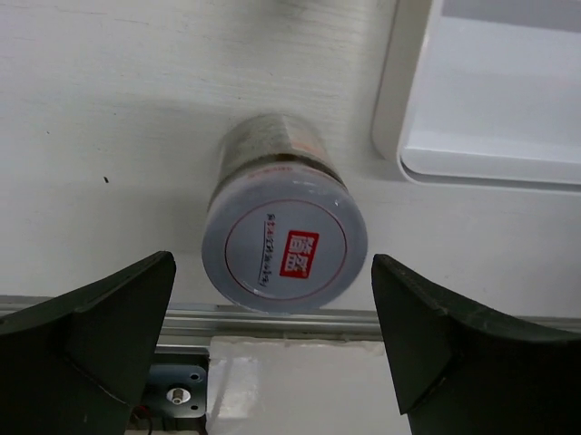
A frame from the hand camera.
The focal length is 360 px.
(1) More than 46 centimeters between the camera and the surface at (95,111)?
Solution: No.
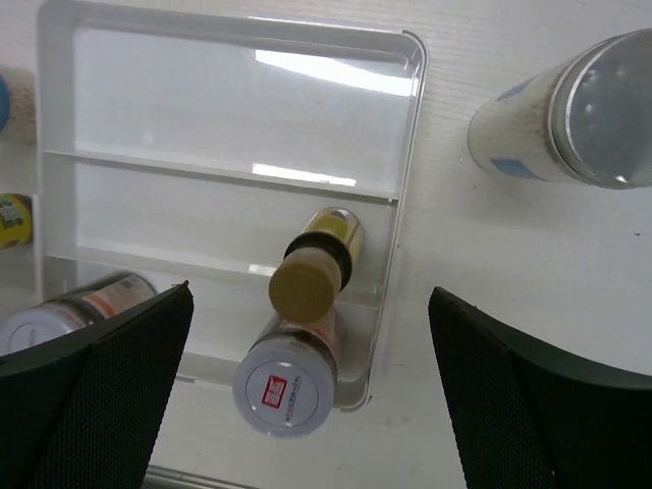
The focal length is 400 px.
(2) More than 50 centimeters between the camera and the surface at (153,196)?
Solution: No.
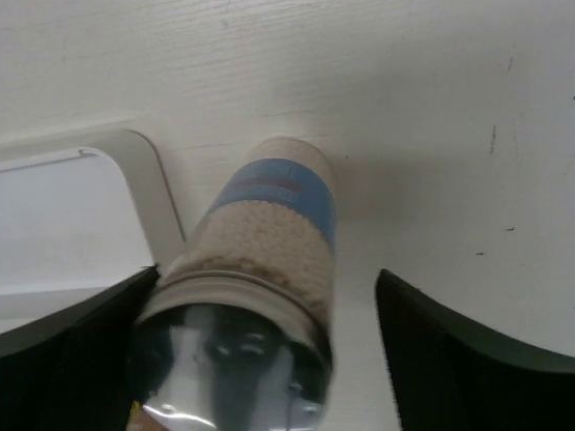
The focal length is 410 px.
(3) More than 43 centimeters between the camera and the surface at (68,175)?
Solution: No.
